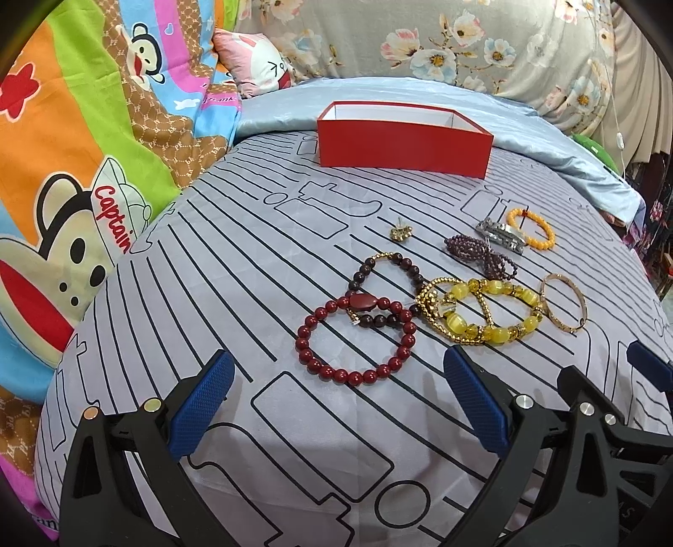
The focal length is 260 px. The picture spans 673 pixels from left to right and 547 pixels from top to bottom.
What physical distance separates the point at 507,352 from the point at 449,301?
0.174ft

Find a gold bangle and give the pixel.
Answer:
(562, 301)

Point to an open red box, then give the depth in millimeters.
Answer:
[404,139], 277 millimeters

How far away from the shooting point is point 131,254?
212mm

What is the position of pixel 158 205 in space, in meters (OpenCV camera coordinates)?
(-0.232, -0.087, 0.271)

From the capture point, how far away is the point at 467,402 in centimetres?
8.5

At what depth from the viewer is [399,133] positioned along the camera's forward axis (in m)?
0.272

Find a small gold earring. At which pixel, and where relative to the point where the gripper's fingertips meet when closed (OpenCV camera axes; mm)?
[401, 232], offset (54, -68, 80)

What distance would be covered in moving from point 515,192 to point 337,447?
0.352 meters

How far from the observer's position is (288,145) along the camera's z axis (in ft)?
1.280

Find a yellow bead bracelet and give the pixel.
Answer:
(480, 314)

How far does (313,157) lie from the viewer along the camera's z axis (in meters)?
0.346

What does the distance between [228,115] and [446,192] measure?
1.542ft

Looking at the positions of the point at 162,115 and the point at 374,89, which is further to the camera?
the point at 374,89

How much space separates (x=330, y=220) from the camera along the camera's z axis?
9.02 inches

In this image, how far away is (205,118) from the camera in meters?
0.431

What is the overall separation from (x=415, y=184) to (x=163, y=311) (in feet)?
0.918

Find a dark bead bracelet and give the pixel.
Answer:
(389, 269)

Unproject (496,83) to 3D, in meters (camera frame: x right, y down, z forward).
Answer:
(0.770, -0.918, 0.816)

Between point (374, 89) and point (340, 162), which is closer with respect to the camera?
point (340, 162)

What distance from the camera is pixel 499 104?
0.832 m

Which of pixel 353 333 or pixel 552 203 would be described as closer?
pixel 353 333

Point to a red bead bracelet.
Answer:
(356, 337)
